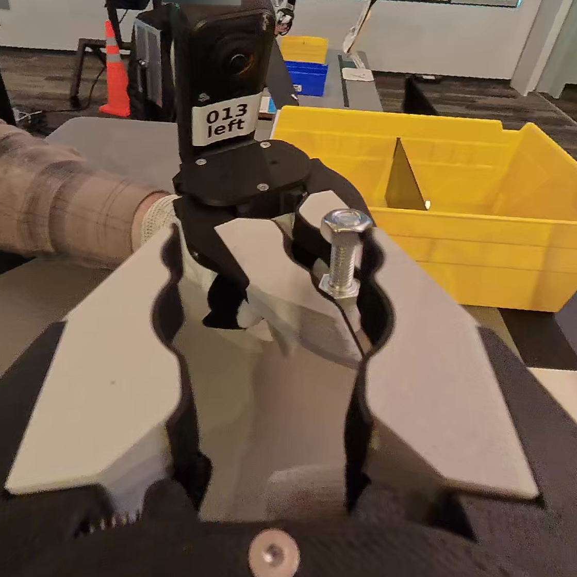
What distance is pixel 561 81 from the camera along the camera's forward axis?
452.3cm

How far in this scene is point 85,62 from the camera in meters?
4.506

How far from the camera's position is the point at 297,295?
17.0 centimetres

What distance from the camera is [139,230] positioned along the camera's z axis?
0.316 metres

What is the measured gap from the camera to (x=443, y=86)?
464.9 centimetres

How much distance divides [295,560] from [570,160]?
0.462 m

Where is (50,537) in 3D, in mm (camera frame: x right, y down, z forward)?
(-32, 32, 55)

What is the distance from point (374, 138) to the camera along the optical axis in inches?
18.88

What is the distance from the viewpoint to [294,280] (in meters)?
0.175

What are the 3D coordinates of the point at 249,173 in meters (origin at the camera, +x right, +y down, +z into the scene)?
(-0.022, -0.064, 0.222)

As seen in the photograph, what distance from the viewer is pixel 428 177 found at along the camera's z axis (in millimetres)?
504

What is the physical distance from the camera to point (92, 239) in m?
0.327

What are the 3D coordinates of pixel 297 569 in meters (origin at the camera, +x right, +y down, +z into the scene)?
(0.001, 0.033, 0.051)
